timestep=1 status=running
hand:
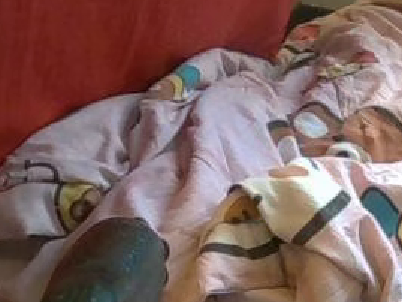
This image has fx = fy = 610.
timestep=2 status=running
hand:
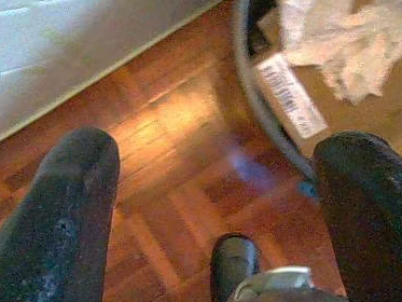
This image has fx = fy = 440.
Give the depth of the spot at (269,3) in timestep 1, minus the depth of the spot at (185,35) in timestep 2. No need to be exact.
16 cm
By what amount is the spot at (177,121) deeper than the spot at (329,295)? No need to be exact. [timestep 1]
About 19 cm
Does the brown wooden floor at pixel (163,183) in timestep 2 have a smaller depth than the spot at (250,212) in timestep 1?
No
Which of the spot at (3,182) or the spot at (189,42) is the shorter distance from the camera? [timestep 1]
The spot at (3,182)
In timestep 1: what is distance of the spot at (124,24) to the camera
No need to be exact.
About 56 cm
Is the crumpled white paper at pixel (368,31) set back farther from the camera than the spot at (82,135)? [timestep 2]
Yes
